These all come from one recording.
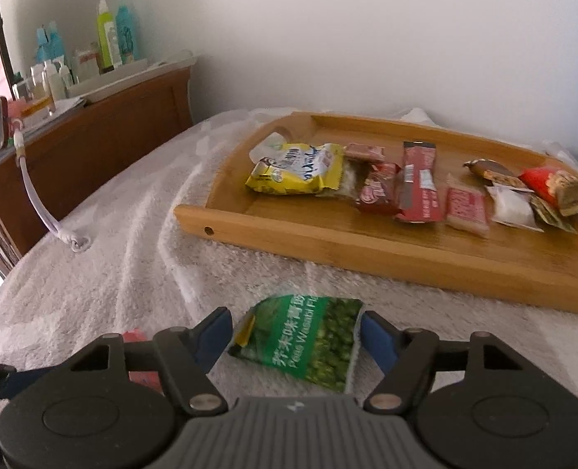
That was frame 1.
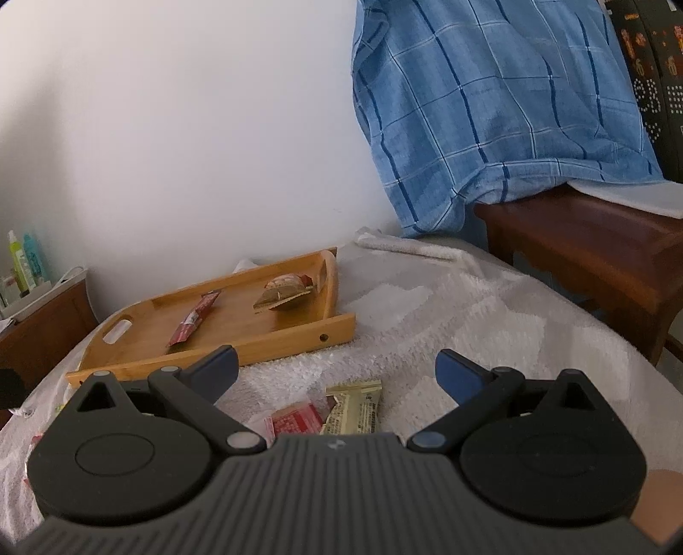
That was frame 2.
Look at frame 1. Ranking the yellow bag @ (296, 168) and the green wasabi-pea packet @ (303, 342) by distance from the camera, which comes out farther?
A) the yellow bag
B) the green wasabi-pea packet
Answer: A) the yellow bag
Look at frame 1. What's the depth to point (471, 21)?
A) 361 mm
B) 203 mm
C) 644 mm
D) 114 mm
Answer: A) 361 mm
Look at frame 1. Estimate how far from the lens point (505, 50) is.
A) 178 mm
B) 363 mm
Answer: B) 363 mm
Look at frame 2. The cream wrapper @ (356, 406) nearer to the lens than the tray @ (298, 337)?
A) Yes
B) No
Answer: A) Yes
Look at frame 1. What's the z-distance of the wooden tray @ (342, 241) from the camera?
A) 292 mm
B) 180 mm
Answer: B) 180 mm
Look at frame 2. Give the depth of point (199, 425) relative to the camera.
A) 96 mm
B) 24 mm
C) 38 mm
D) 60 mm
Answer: D) 60 mm
